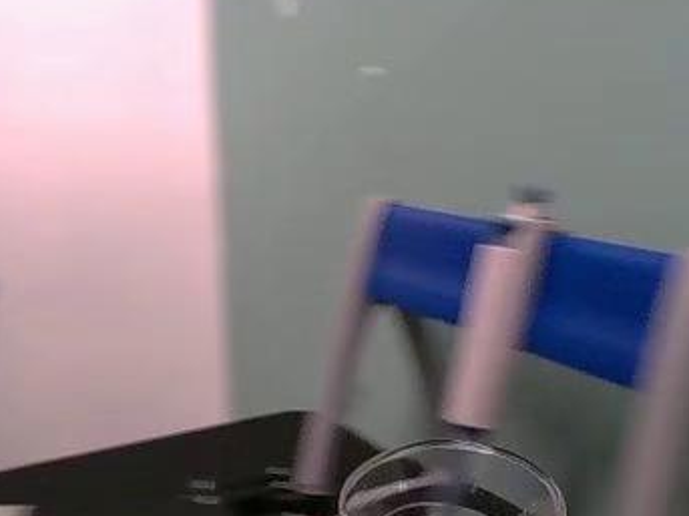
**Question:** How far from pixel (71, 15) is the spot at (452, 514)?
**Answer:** 974 millimeters

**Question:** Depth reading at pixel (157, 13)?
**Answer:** 1041 millimeters

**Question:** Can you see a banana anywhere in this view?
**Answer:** No, there is no banana in view.

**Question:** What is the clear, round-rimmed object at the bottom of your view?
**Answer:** It is a clear container, such as a glass or beaker, with only its upper part showing.

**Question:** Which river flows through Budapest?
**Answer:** The Danube

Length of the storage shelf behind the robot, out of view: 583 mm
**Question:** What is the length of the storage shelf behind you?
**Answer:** The storage shelf is 583 mm long.

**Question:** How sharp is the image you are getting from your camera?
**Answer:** Blurry, with motion blur

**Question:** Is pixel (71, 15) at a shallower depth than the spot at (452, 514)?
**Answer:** No

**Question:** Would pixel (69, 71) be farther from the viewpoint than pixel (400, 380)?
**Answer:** Yes

